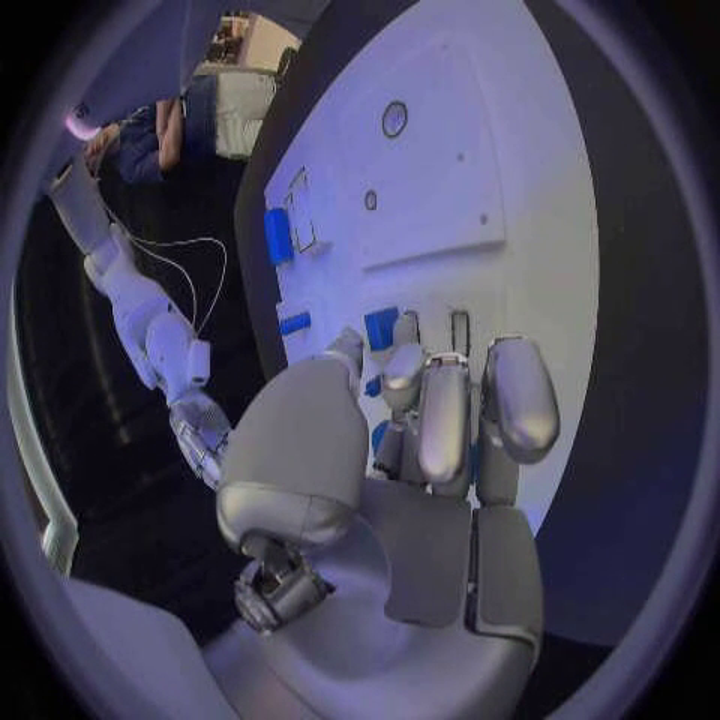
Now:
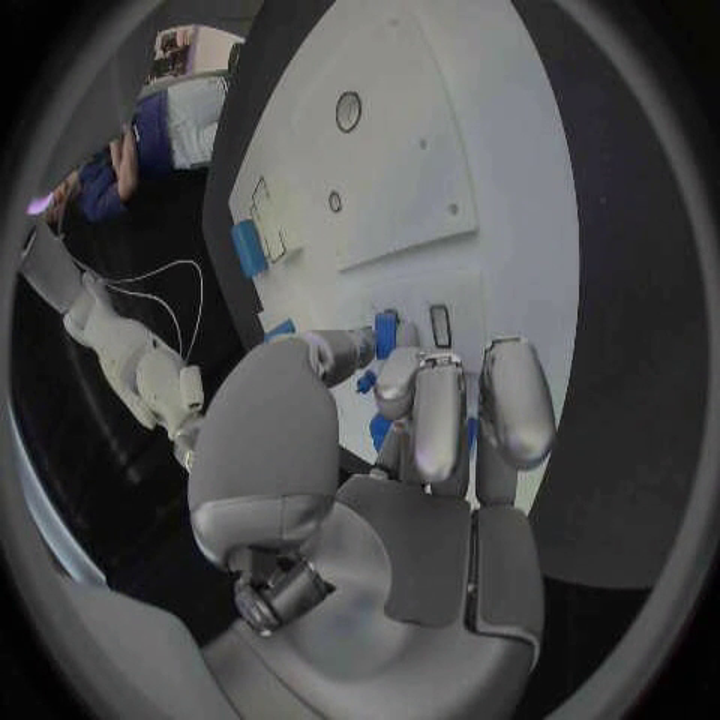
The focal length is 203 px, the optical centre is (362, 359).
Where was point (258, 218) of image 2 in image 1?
[292, 207]
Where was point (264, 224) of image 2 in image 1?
[297, 214]
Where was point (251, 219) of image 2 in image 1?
[285, 208]
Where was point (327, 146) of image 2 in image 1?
[370, 148]
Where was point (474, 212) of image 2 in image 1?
[503, 223]
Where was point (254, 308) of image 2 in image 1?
[273, 295]
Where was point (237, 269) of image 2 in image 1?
[262, 258]
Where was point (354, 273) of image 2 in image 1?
[380, 273]
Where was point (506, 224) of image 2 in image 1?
[531, 240]
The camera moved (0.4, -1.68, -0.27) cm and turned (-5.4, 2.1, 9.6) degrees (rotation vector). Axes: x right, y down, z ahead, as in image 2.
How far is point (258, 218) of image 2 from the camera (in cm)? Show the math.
In image 1: (292, 207)
Lens distortion: too large to triangulate
Depth ≈ 18.8 cm
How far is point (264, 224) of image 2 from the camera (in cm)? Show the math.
In image 1: (297, 214)
Lens distortion: too large to triangulate
Depth ≈ 18.0 cm
